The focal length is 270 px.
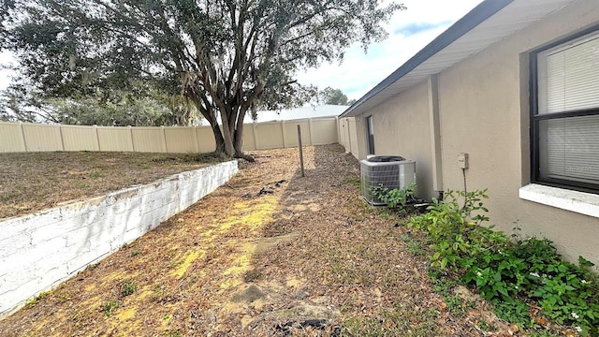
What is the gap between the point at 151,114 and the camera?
23.7 m

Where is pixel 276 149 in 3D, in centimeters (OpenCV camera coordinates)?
(-153, -128, 1786)

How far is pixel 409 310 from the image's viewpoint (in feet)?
6.69

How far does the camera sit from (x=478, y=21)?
2193 millimetres

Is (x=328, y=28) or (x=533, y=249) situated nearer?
(x=533, y=249)

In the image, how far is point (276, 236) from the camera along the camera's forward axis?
3.84 metres

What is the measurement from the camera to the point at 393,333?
5.98ft

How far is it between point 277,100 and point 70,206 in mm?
11717

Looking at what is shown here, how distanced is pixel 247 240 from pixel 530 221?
3.23 m

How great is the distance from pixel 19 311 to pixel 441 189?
16.7 feet

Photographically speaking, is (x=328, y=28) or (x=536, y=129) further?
(x=328, y=28)

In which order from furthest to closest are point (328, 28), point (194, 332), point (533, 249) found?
point (328, 28)
point (533, 249)
point (194, 332)

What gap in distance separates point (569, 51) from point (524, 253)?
5.74 ft

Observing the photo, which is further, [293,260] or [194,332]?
[293,260]

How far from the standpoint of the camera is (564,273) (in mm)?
2053

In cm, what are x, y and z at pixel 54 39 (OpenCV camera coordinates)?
(-688, -362, 753)

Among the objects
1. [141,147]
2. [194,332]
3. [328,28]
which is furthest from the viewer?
[141,147]

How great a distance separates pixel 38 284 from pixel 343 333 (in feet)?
9.39

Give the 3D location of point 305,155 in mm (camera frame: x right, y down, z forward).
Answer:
(304, -632, 13383)

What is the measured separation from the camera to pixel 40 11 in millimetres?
7512

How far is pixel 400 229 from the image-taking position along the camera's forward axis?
3.59 m

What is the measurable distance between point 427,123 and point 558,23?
235 centimetres

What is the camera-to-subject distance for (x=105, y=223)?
3.41 meters
